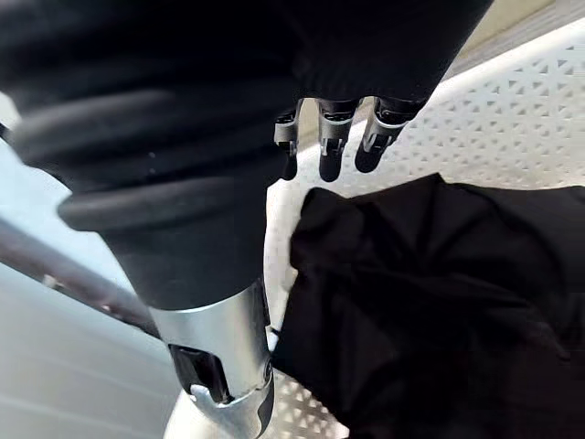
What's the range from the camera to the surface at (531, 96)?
17 cm

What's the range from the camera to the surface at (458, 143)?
21 cm

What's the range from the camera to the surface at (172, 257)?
6 cm

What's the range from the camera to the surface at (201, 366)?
8 cm

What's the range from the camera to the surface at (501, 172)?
22 cm

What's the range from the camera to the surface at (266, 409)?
10 cm

